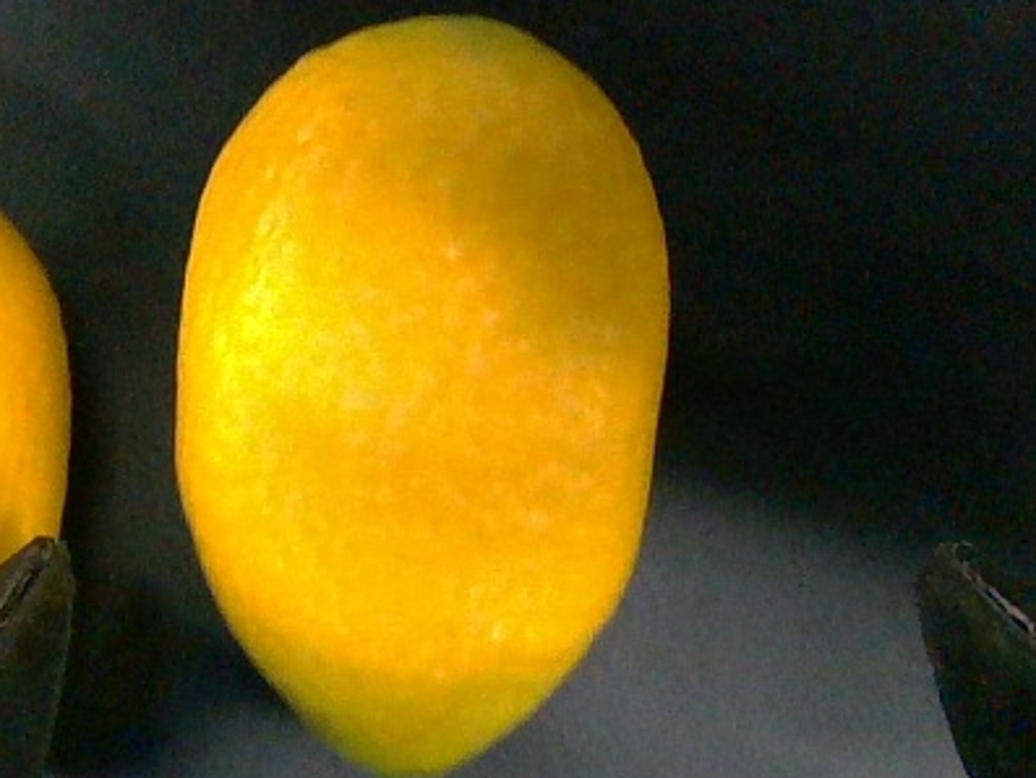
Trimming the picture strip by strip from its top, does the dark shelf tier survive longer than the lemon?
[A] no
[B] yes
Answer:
[A] no
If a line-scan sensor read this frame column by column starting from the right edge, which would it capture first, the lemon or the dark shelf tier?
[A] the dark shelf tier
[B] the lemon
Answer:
[A] the dark shelf tier
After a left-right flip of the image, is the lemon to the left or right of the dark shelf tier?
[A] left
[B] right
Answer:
[B] right
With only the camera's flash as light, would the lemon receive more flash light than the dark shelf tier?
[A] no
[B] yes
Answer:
[B] yes
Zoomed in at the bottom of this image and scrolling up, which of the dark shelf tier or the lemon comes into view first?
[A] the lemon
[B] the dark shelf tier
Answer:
[A] the lemon
